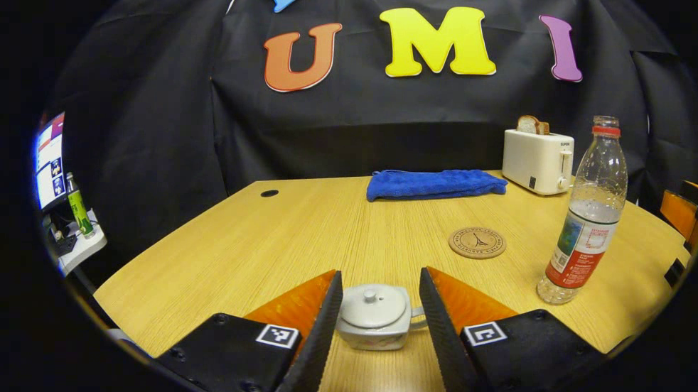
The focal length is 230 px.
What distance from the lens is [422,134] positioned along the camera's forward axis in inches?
24.23

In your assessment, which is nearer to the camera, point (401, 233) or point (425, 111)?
point (401, 233)

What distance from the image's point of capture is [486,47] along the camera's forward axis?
450 millimetres

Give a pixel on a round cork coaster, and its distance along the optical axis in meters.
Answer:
(477,242), 0.289 meters

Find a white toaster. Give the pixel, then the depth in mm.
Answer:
(537,160), 367 mm

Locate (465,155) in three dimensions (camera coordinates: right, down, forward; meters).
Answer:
(0.346, -0.137, 0.605)

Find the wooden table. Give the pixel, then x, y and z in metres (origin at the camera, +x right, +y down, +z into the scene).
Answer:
(285, 240), at (-0.111, 0.087, 0.377)

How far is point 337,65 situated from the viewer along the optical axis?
62.9 cm

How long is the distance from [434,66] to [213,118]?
865mm

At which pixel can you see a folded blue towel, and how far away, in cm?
(436,183), 49.4 cm

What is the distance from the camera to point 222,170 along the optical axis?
84.7 cm

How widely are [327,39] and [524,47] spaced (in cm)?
67.5

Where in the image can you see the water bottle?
(583,226)

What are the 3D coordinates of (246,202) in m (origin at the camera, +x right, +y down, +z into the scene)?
(-0.290, 0.023, 0.594)

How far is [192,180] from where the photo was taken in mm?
744

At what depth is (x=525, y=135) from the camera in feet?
1.293

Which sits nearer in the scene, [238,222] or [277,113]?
[238,222]

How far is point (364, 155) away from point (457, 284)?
0.615m

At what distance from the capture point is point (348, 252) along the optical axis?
0.328 meters

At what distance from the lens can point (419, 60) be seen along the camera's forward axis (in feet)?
1.789

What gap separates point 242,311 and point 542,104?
886 millimetres

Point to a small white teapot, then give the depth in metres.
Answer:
[376,318], 0.127 metres

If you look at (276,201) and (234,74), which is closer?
(276,201)
